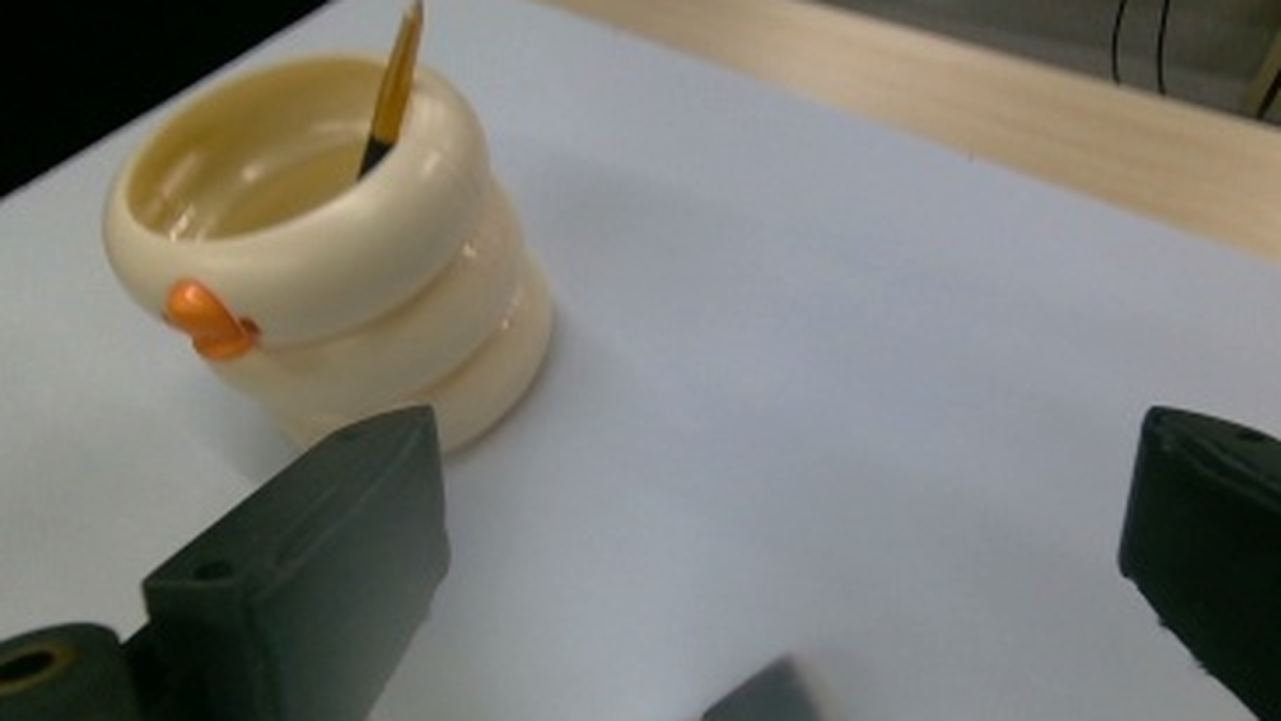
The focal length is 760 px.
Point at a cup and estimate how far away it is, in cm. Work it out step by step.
Pixel: (344, 281)
Opposite edges: (183, 330), (506, 194)
Apparent size = sqrt((506 - 183)**2 + (330 - 194)**2) = 350 px
Physical size ~ 9.2 cm
Depth = focal length * physical size / apparent size = 760 * 9.2 / 350 = 20.0 cm
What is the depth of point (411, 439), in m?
0.08
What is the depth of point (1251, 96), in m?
1.22
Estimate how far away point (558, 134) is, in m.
0.35
